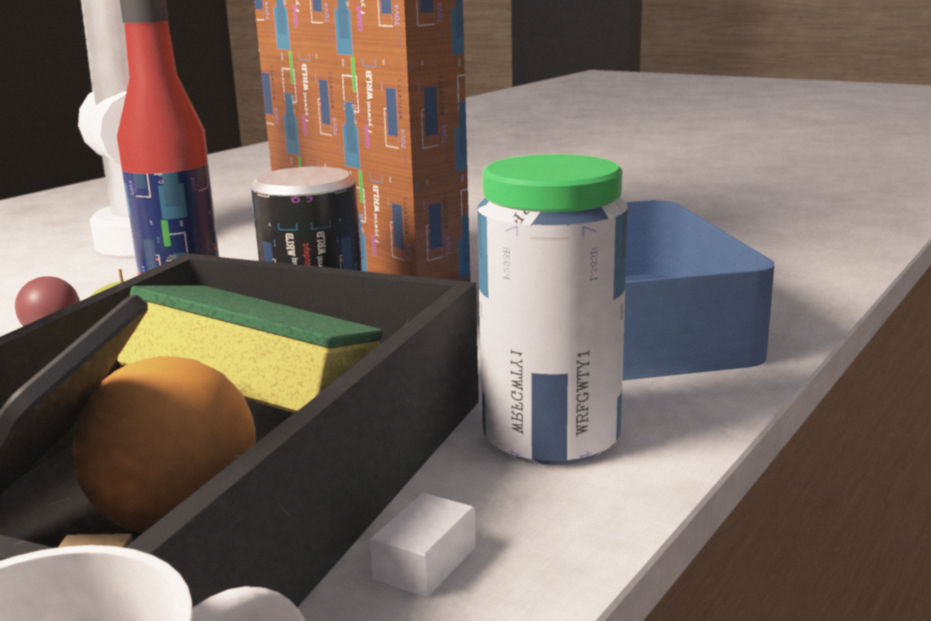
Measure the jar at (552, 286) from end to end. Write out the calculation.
Real span ≈ 16.0 cm
Opposite edges: (552, 154), (552, 464)
Apparent span = 464 − 154 = 310 px
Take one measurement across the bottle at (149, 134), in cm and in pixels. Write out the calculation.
Real span ≈ 5.8 cm
Opposite edges: (117, 139), (202, 126)
Apparent span = √((202 − 117)² + (139 − 126)²) = 86 px
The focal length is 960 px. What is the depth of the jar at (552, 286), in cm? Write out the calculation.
Depth = focal length × real span / apparent span = 960 × 16.0 / 310 = 49.5 cm
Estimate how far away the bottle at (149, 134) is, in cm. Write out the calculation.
Depth = focal length × real span / apparent span = 960 × 5.8 / 86 = 64.7 cm
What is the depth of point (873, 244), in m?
0.859
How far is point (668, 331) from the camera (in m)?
0.595
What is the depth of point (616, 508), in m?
0.463
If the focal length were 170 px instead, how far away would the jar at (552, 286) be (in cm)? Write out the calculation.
Depth = focal length × real span / apparent span = 170 × 16.0 / 310 = 8.8 cm
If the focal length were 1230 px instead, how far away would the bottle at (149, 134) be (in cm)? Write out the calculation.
Depth = focal length × real span / apparent span = 1230 × 5.8 / 86 = 83.0 cm
